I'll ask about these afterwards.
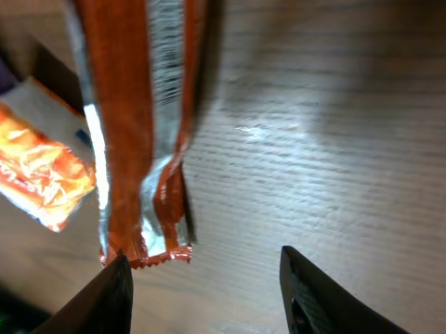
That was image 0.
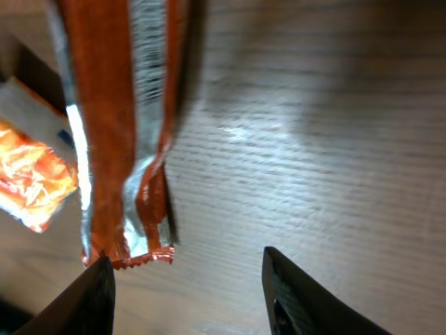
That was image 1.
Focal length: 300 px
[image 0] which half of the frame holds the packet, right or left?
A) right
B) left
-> B)
